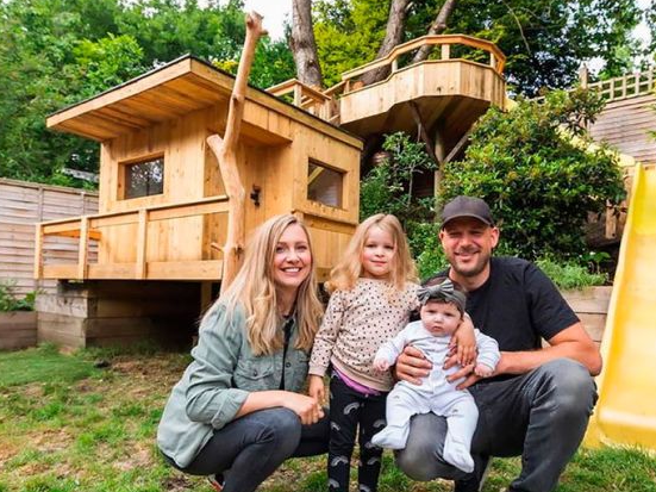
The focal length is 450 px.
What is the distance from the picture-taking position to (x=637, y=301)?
384 centimetres

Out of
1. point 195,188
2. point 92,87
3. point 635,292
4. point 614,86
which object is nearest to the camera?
point 635,292

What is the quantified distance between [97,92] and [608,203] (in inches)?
585

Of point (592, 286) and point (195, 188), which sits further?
point (195, 188)

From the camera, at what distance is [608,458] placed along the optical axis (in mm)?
2603

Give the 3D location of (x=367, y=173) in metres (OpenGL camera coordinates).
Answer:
(1.04, 1.82, -11.43)

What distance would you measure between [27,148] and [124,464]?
39.8ft

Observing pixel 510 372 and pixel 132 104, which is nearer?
pixel 510 372

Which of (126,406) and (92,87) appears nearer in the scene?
(126,406)

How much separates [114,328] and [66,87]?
9.27m

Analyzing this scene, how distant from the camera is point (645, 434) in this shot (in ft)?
9.02

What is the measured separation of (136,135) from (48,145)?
7.21m

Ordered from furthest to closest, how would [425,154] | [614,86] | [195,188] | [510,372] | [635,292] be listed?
[614,86]
[425,154]
[195,188]
[635,292]
[510,372]

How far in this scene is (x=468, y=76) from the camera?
874cm

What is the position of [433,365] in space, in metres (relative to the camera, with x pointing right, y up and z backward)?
(0.48, -0.53, -1.92)

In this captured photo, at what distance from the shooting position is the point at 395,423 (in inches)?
74.0

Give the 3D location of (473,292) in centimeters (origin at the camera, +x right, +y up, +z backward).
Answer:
(77, -25, -226)

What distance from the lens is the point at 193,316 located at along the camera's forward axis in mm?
8273

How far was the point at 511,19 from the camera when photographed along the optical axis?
46.0 ft

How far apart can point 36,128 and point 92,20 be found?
10.8 meters

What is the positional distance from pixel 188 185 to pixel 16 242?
4098 mm

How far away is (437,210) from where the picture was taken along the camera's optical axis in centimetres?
705

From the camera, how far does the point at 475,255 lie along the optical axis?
221 centimetres
